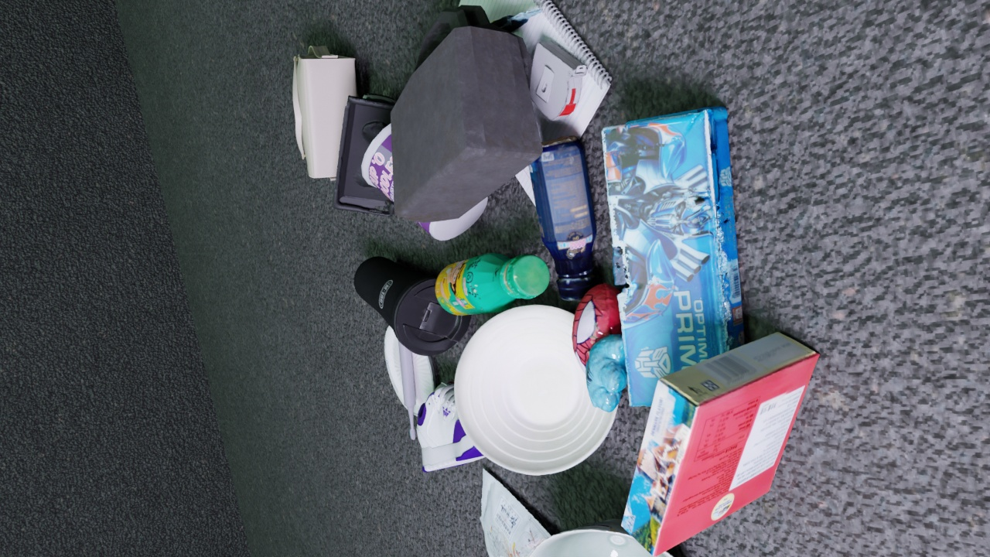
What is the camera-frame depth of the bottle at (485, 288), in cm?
80.3
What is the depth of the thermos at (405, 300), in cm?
100.2
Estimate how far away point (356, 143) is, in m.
0.981
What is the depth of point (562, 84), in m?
0.674
